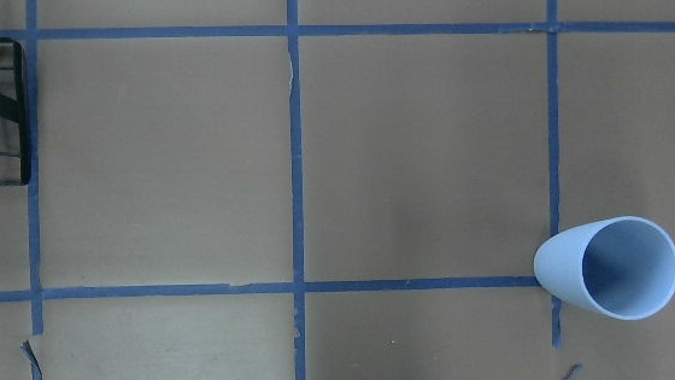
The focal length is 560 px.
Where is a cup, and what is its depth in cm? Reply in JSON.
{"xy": [615, 268], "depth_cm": 49.2}
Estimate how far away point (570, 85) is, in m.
0.52
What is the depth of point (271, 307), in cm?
51.9
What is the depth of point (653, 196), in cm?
52.7
